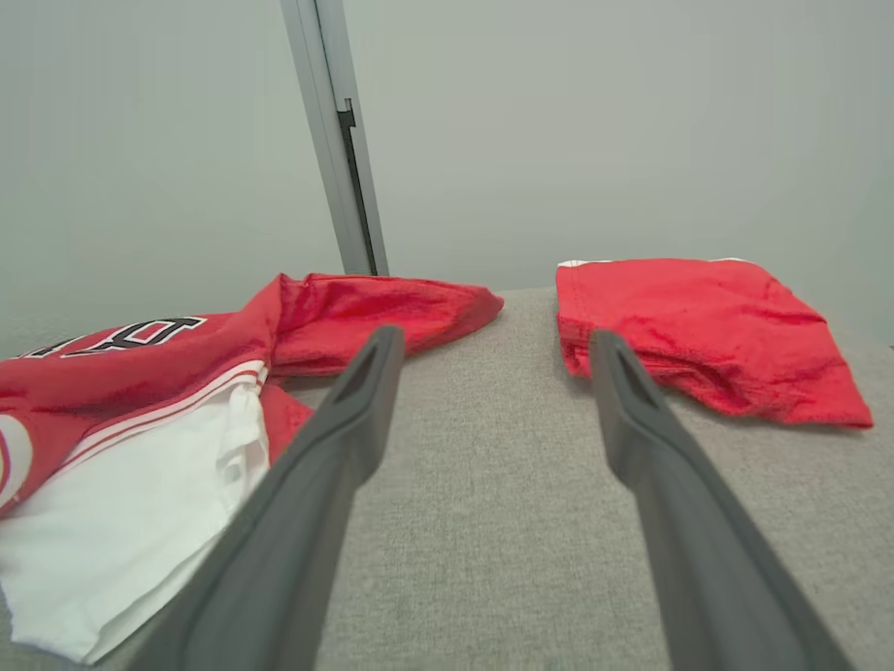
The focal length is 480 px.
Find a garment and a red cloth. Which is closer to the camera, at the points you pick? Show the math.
Garment: at (92, 451), depth ≈ 23.5 cm
Red cloth: at (726, 337), depth ≈ 26.8 cm
Depths: 23.5 < 26.8
Closer to the camera: garment
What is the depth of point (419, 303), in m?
0.335
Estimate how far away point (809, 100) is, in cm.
61.9
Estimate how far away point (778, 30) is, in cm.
57.7
